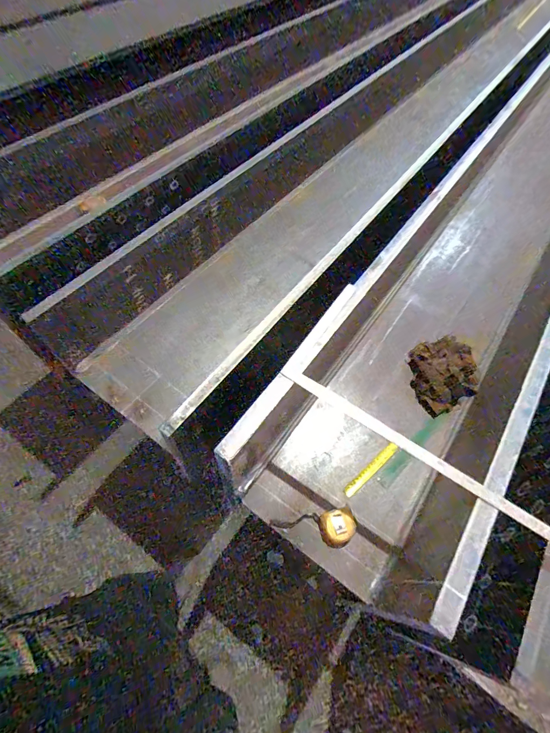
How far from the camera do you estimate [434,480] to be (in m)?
0.769

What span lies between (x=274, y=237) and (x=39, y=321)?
720mm

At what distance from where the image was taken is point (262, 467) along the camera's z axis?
0.762 metres

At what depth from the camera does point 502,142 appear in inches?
56.27

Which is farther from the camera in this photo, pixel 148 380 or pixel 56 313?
pixel 148 380

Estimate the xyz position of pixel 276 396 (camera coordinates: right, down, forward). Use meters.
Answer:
(0.002, 0.050, 0.590)

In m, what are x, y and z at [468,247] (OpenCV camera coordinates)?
(0.629, -0.387, 1.146)

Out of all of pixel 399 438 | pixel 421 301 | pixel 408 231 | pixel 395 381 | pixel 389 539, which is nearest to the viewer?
pixel 399 438

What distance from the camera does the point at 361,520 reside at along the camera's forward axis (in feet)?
2.417

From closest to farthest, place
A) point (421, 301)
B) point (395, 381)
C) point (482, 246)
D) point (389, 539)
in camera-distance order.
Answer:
point (389, 539) < point (395, 381) < point (421, 301) < point (482, 246)

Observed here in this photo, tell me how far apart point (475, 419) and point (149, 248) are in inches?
34.15

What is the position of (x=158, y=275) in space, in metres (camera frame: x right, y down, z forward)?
(-0.293, -0.231, 0.888)

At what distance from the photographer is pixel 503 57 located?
6.316ft

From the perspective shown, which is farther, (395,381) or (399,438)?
(395,381)

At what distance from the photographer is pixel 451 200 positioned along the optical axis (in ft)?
4.040

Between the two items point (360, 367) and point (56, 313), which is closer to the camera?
point (56, 313)

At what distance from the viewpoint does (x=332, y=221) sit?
1.232 m

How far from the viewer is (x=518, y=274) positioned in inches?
43.00

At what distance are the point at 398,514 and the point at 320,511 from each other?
0.550ft

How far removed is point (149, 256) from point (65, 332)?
26.3cm

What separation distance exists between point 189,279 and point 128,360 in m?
0.310

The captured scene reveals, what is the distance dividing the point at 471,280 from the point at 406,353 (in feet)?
1.226

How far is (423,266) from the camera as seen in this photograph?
108.9 centimetres
